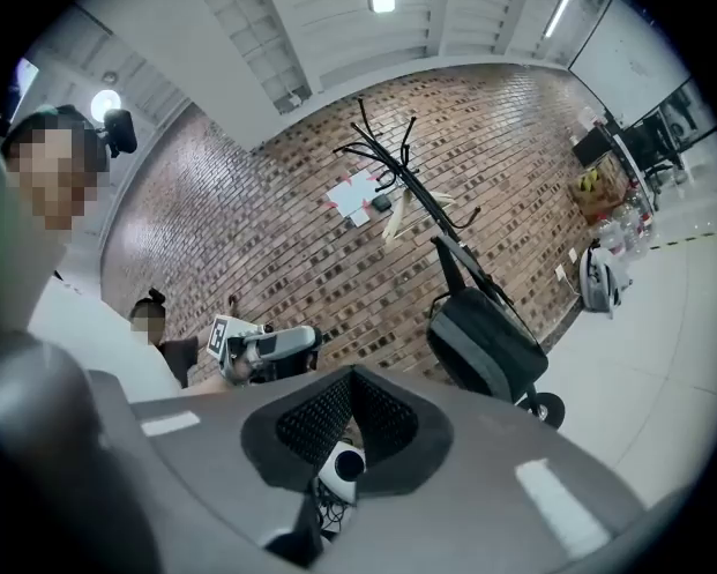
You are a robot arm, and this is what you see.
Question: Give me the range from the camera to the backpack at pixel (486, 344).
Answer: 0.470 meters

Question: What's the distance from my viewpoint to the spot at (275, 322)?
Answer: 1.017 meters

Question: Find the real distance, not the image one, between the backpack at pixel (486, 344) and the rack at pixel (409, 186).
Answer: 0.637 meters

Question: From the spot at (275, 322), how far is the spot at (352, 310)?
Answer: 0.498 meters

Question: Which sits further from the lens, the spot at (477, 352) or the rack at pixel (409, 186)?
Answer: the rack at pixel (409, 186)

